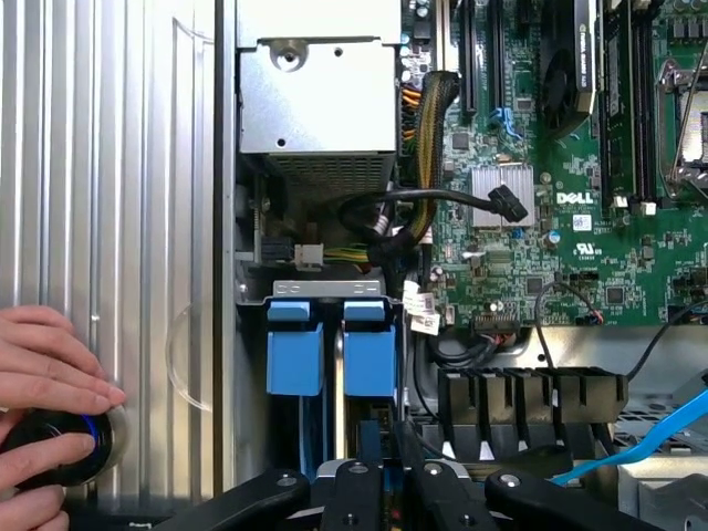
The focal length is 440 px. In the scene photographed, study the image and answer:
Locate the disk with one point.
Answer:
(367, 350)

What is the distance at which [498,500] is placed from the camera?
0.323ft

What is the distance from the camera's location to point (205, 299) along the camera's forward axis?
34.5 centimetres

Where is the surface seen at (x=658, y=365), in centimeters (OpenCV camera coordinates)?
(23.2, 7.2, 32.7)

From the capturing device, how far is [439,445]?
236 millimetres

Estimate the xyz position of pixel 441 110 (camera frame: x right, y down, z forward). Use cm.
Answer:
(4.9, -8.9, 24.0)

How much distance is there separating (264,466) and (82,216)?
25.8cm

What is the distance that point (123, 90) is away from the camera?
353 millimetres

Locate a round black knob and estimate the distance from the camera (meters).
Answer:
(74, 474), 0.309 meters

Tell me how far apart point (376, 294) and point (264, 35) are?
4.49 inches

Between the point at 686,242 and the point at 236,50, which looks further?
the point at 686,242

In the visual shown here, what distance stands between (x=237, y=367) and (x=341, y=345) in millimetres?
44

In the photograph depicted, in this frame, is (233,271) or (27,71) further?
(27,71)

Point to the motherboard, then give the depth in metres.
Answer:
(554, 199), 0.318 metres

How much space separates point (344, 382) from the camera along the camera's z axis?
0.180 m

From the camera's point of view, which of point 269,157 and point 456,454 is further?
point 456,454

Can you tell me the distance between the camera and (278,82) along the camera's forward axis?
0.175 metres

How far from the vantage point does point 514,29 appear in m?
0.322

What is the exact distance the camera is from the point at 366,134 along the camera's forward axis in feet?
0.568

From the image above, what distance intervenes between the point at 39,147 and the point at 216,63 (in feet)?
0.893
